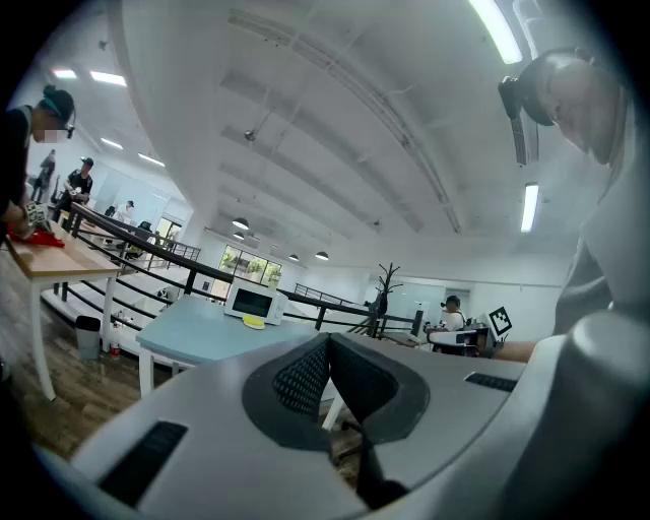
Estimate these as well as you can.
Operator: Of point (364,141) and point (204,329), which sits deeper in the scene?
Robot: point (364,141)
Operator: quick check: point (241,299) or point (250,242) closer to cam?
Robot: point (241,299)
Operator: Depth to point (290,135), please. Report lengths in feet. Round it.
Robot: 9
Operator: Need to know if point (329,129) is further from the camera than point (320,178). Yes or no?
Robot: No.
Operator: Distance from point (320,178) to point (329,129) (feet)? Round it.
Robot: 5
